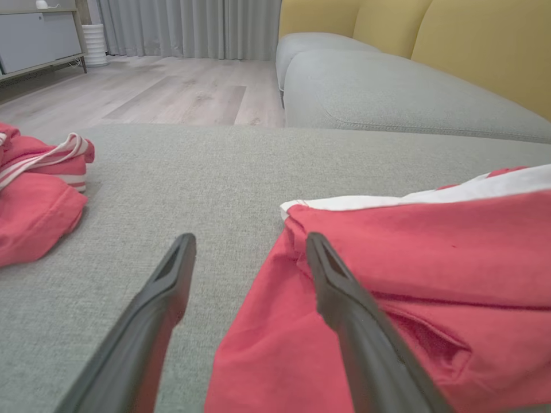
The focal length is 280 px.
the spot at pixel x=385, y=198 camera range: 20.5 cm.
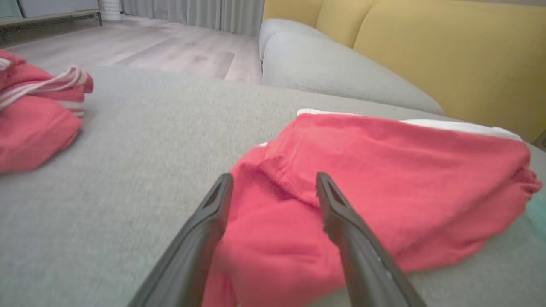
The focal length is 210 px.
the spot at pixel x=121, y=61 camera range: 140.4 cm.
